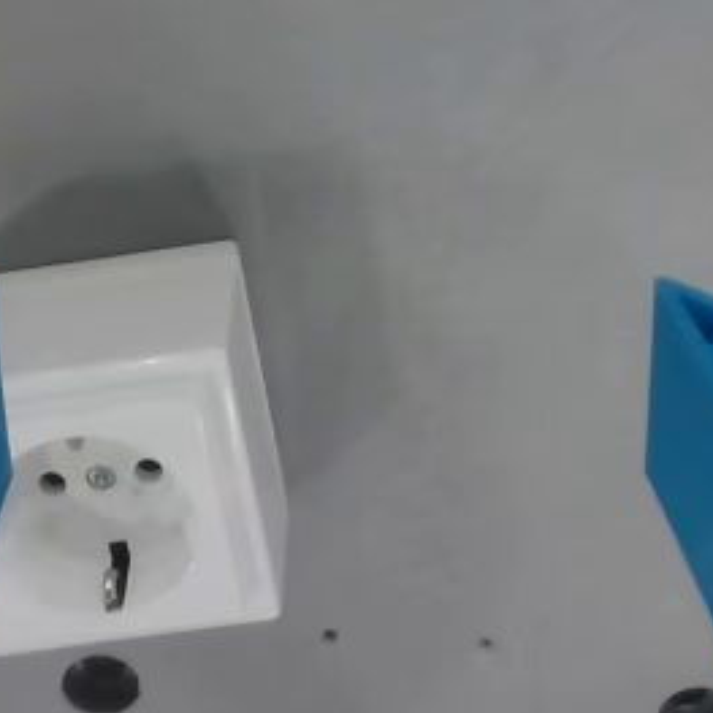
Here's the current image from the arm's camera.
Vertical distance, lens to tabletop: 30.0 centimetres
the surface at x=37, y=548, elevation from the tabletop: 3.8 centimetres
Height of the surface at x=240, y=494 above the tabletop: 4.7 centimetres
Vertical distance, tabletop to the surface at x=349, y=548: 0.0 centimetres
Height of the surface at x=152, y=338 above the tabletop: 3.7 centimetres
